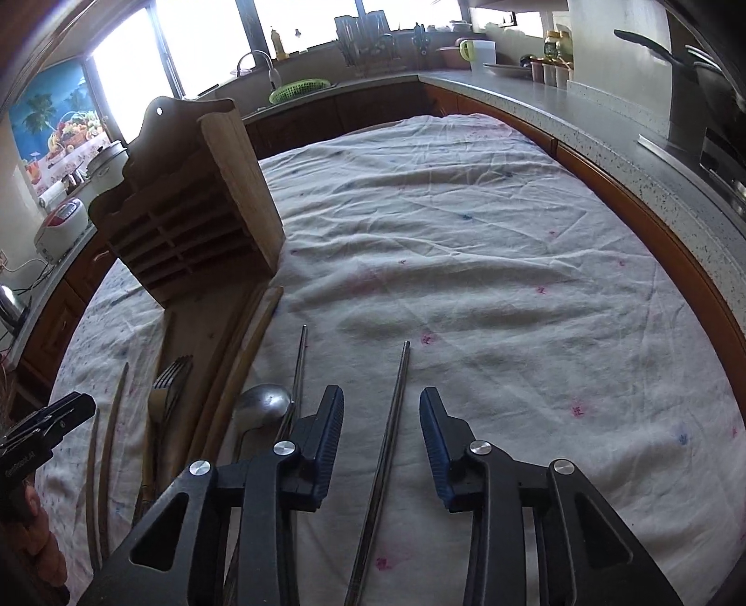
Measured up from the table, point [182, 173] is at 0.11 metres.
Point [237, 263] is 0.02 metres above the table.
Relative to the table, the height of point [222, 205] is 0.07 metres.
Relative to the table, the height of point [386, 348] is 0.00 metres.
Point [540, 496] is 0.05 metres above the table.
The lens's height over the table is 0.13 metres.
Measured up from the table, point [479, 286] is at 0.00 metres.
